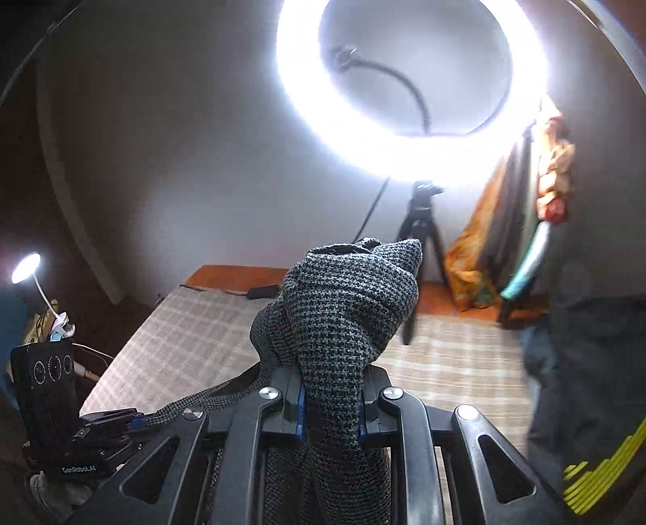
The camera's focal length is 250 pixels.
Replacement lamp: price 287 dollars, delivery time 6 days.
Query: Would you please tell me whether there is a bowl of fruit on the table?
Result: No, there is no bowl of fruit on the table.
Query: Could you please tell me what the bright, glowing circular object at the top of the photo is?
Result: A ring light
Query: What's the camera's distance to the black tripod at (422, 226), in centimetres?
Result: about 26.5 cm
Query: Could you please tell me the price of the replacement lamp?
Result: The replacement lamp costs 287 dollars.
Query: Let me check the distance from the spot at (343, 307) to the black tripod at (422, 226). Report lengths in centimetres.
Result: about 21.2 cm
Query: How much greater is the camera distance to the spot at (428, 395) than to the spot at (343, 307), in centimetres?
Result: about 14.6 cm
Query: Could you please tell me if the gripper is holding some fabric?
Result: Yes, it is.
